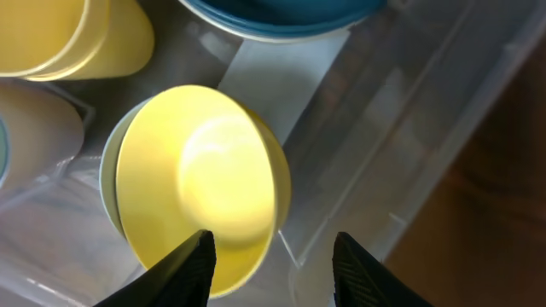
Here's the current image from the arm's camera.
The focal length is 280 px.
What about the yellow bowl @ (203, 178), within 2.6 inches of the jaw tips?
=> Nope
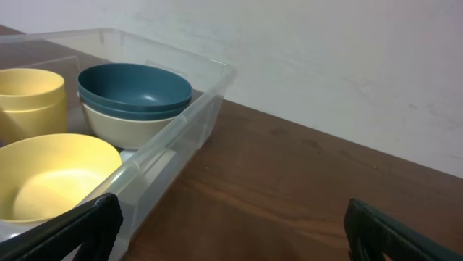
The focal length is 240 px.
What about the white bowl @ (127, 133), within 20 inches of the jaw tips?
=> Yep
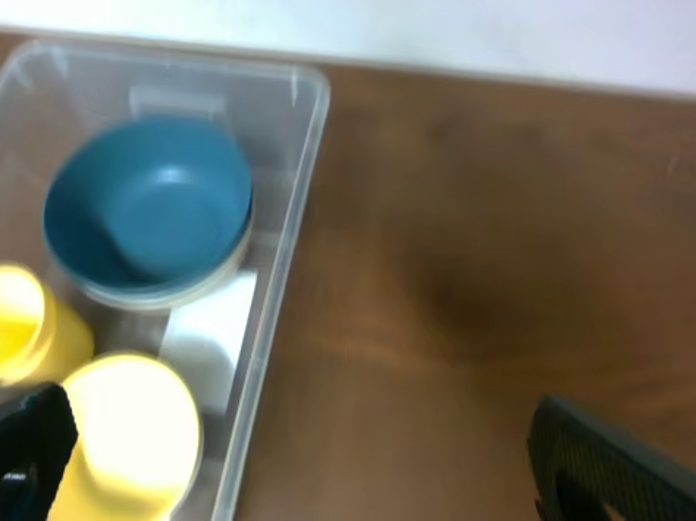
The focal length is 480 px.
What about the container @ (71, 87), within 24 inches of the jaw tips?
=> Yep
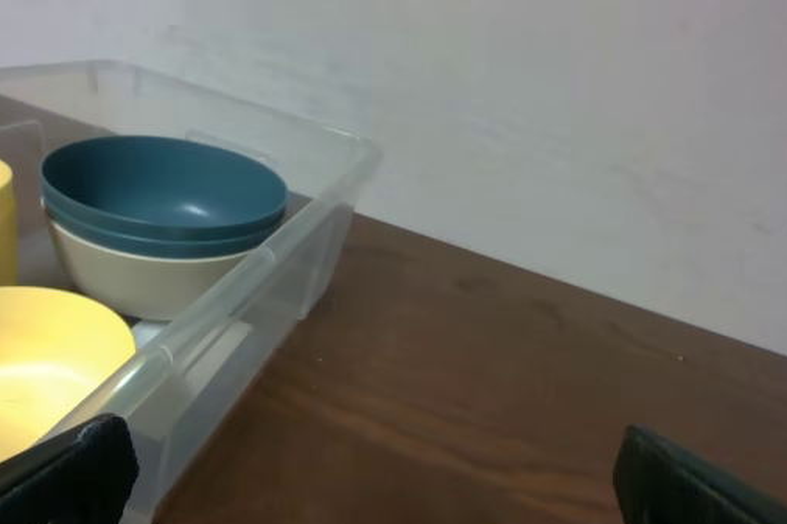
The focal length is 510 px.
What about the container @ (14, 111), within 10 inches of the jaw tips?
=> Nope
